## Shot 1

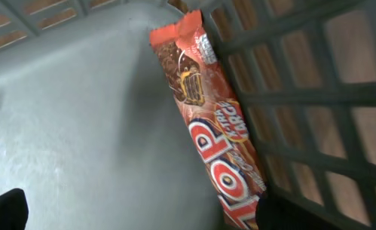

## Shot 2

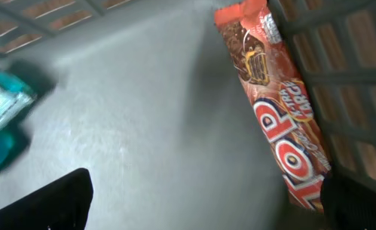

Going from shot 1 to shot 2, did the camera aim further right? No
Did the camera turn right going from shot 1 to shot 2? No
